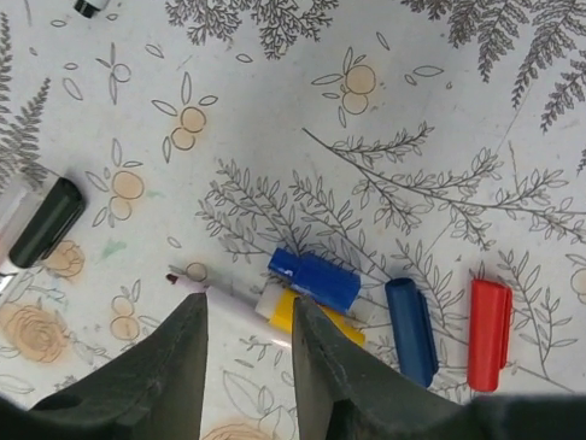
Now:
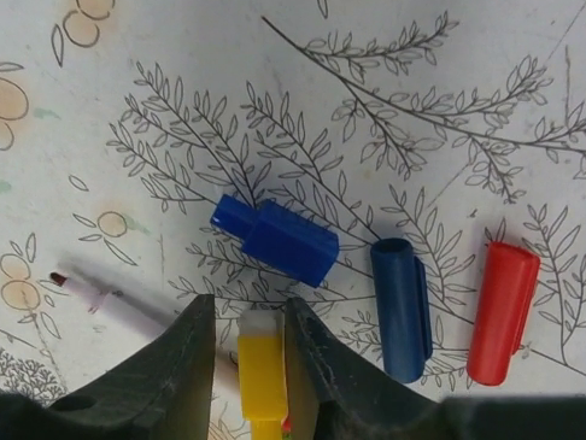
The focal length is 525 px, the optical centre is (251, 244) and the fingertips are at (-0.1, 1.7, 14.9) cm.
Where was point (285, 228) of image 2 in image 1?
[321, 271]
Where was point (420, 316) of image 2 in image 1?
[426, 338]
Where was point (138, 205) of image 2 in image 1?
[215, 257]
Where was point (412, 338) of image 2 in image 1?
[421, 356]
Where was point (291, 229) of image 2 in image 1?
[325, 272]
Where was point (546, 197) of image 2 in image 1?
[511, 244]
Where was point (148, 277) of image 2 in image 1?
[221, 312]
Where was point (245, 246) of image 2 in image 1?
[292, 286]
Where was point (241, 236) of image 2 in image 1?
[289, 278]
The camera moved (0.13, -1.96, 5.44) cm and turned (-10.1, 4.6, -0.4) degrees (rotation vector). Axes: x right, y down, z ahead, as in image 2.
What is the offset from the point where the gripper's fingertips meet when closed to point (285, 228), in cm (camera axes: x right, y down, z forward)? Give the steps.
Match in image 1: (321, 271)
Lens distortion: small
Without the rotation = (321, 271) rotated by (10.1, -4.6, 0.4) degrees = (279, 179)
Parallax in y = 179 - 228 = -49 px
Pixels from centre = 179 - 244 = -65 px
Depth = (focal length * move down - pixels from centre * move ahead) / parallax = (525 * (-1.96) - (-65) * 5.44) / (-49) = (-1029 - (-353.6)) / (-49) = -675.4 / (-49) = 13.8 cm
Right of the camera = (x - centre x) * depth / focal length = (285 - 251) * 13.8 / 525 = 0.9 cm
Down from the camera = (y - centre y) * depth / focal length = (228 - 244) * 13.8 / 525 = -0.4 cm
Offset = (right, down, depth) - fingertips = (0.9, -0.4, 13.8) - (-0.1, 1.7, 14.9) = (1.0, -2.1, -1.1) cm
Would the fingertips close on that exact spot? no
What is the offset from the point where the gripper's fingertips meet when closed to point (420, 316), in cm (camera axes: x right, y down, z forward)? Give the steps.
Match in image 1: (426, 338)
Lens distortion: small
Without the rotation = (426, 338) rotated by (10.1, -4.6, 0.4) degrees = (378, 244)
Parallax in y = 244 - 316 = -72 px
Pixels from centre = 244 - 244 = 0 px
Depth = (focal length * move down - pixels from centre * move ahead) / parallax = (525 * (-1.96) - 0 * 5.44) / (-72) = (-1029 - 0) / (-72) = -1029 / (-72) = 14.3 cm
Right of the camera = (x - centre x) * depth / focal length = (420 - 251) * 14.3 / 525 = 4.6 cm
Down from the camera = (y - centre y) * depth / focal length = (316 - 244) * 14.3 / 525 = 2.0 cm
Offset = (right, down, depth) - fingertips = (4.6, 2.0, 14.3) - (-0.1, 1.7, 14.9) = (4.7, 0.3, -0.6) cm
Would the fingertips close on that exact spot? maybe
